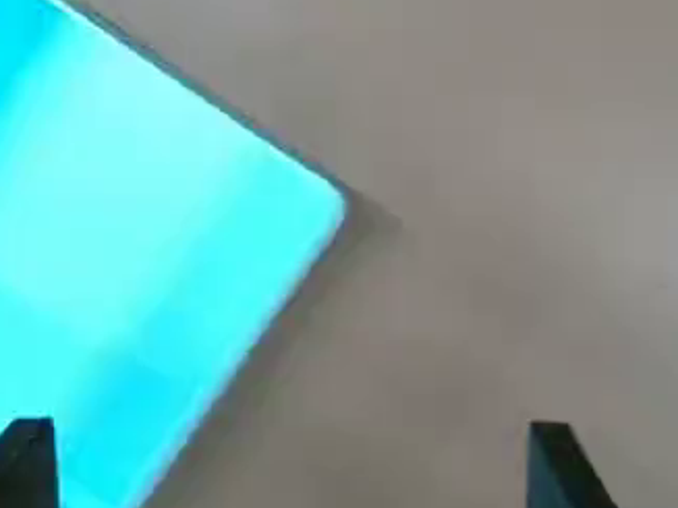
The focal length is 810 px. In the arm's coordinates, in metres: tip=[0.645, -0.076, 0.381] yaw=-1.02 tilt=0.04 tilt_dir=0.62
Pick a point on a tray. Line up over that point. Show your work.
Tray: at (25, 285)
Going straight down, the gripper lands at: (338, 200)
Error right in the image: about -0.213 m
Error up in the image: about -0.058 m
Image right, in the arm's axes = (cos(yaw), sin(yaw)) = (cos(-1.02), sin(-1.02)) = (0.523, -0.852)
Image up, in the arm's axes = (-sin(yaw), cos(yaw)) = (0.852, 0.523)
Move = error right * image right + error up * image up = -0.213 * (0.523, -0.852) + (-0.058) * (0.852, 0.523) = (-0.161, 0.151) m
Target = tip + move = (0.645, -0.076) + (-0.161, 0.151) = (0.484, 0.075) m
Distance to move = sqrt((-0.161)^2 + 0.151^2) = 0.221 m
Lined up already (within 0.02 m)? 0.221 >= 0.02, so no
